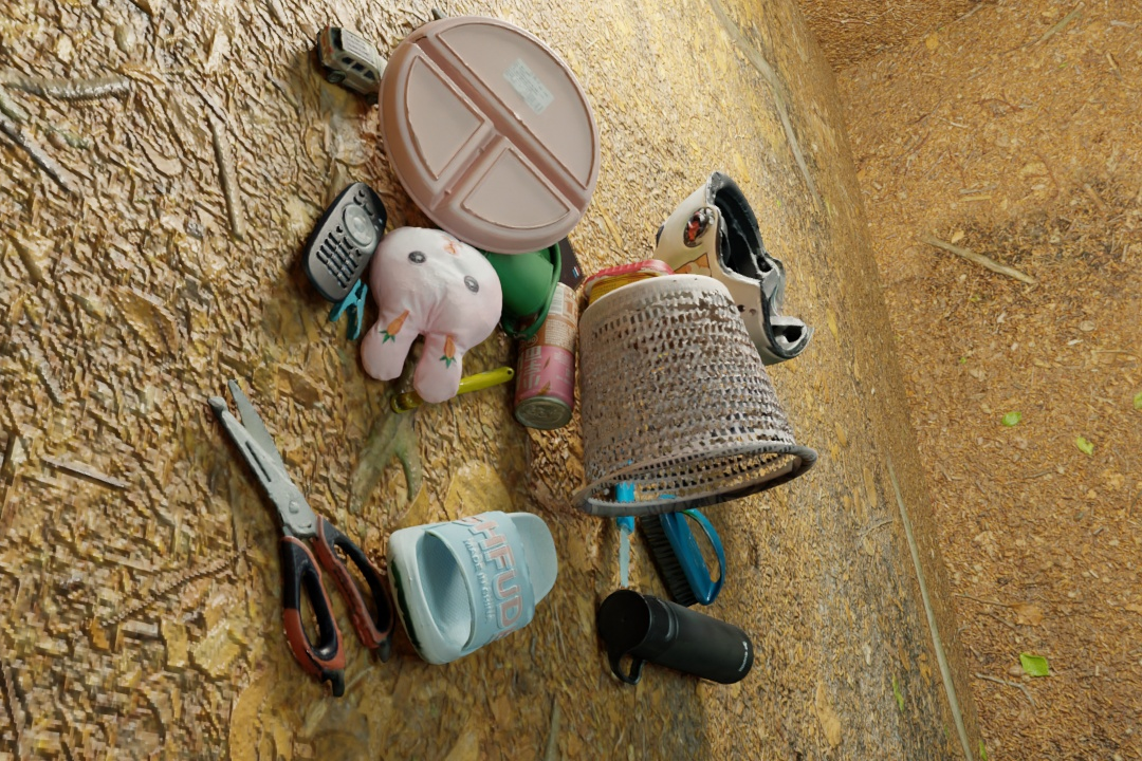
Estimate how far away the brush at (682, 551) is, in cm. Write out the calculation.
Edge pixels: (670, 512), (709, 604)
Physical size parallel to the image plane ~ 11.3 cm
Apparent size = sqrt((709 - 670)**2 + (604 - 512)**2) = 100 px
Focal length ~ 970 px
Distance = focal length * physical size / apparent size = 970 * 11.3 / 100 = 109.6 cm
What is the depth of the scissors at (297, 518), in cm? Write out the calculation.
Edge pixels: (234, 381), (339, 696)
Physical size parallel to the image plane ~ 22.0 cm
Apparent size = sqrt((339 - 234)**2 + (696 - 381)**2) = 332 px
Distance = focal length * physical size / apparent size = 970 * 22.0 / 332 = 64.3 cm
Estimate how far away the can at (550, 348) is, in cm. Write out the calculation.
Edge pixels: (557, 283), (551, 429)
Physical size parallel to the image plane ~ 14.5 cm
Apparent size = sqrt((557 - 551)**2 + (429 - 283)**2) = 146 px
Distance = focal length * physical size / apparent size = 970 * 14.5 / 146 = 96.3 cm
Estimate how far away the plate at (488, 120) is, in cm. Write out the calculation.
Edge pixels: (488, 17), (488, 250)
Physical size parallel to the image plane ~ 21.1 cm
Apparent size = 250 - 17 = 233 px
Distance = focal length * physical size / apparent size = 970 * 21.1 / 233 = 87.8 cm
